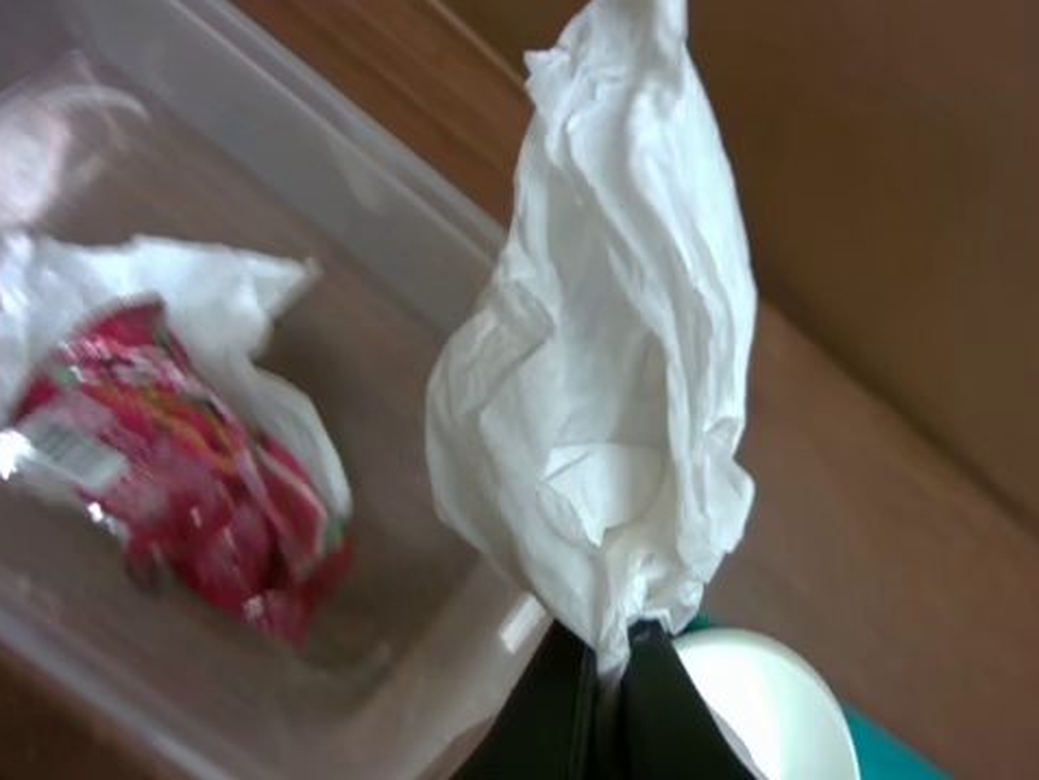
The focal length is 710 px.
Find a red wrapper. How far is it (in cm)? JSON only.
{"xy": [201, 493], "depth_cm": 26.4}
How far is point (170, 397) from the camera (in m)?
0.251
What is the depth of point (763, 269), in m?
0.386
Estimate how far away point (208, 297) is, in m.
0.289
